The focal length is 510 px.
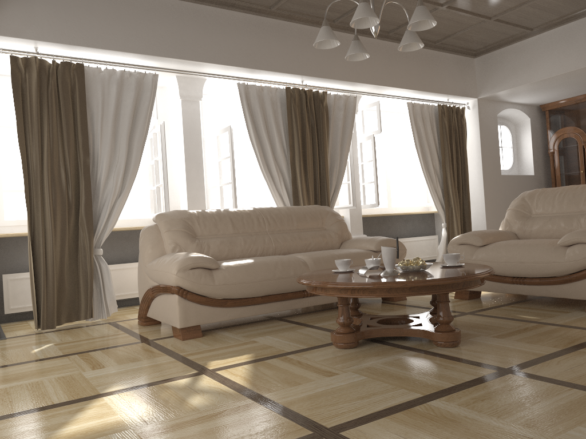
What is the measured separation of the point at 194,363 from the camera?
8.89 ft

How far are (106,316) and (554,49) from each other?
5.76 metres

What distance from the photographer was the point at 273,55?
521 centimetres

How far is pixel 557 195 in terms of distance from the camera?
13.7ft

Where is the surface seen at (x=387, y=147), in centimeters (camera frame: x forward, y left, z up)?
(739, -137, 105)

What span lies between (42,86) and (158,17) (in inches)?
46.8

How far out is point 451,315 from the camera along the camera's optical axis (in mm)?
2743

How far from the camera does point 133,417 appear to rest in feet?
6.43

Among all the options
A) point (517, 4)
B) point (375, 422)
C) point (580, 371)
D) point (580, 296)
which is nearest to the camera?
point (375, 422)

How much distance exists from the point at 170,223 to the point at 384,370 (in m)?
2.22

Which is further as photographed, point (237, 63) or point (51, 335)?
point (237, 63)

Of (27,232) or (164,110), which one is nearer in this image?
(27,232)

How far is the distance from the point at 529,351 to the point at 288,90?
374cm

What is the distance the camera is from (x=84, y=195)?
4.25 metres

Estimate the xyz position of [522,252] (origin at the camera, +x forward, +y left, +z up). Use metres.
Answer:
(3.75, -1.69, -0.25)

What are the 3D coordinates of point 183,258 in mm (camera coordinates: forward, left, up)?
(3382, 727, -261)

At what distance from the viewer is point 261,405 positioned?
6.57ft

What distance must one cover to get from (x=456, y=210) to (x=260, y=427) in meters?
5.42

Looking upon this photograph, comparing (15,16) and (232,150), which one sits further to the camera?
(232,150)

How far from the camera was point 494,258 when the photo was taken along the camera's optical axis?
3.93 meters

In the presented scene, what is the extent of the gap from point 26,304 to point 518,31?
6193 millimetres

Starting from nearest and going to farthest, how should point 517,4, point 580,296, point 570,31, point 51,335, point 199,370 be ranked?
point 199,370 < point 580,296 < point 51,335 < point 517,4 < point 570,31

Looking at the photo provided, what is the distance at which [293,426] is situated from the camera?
5.82 ft
